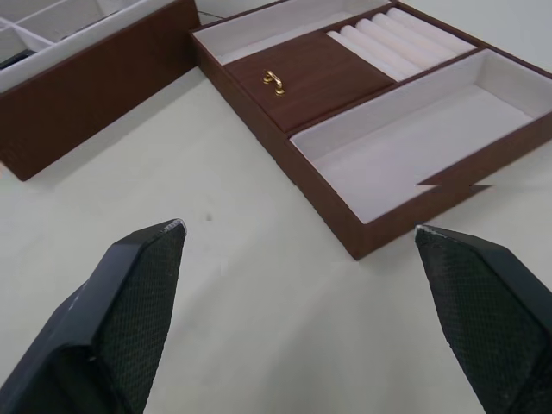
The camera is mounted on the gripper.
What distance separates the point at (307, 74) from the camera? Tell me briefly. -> 20.9 centimetres.
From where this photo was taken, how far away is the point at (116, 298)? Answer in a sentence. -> I'd estimate 6.1 centimetres.
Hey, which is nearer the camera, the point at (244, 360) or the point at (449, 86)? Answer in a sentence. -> The point at (244, 360) is the nearer one.
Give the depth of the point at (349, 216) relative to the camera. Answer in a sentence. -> It's about 14.5 centimetres away.
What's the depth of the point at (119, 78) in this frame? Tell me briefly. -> Somewhere near 22.6 centimetres.
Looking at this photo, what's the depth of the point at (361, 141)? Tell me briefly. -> Somewhere near 20.7 centimetres.
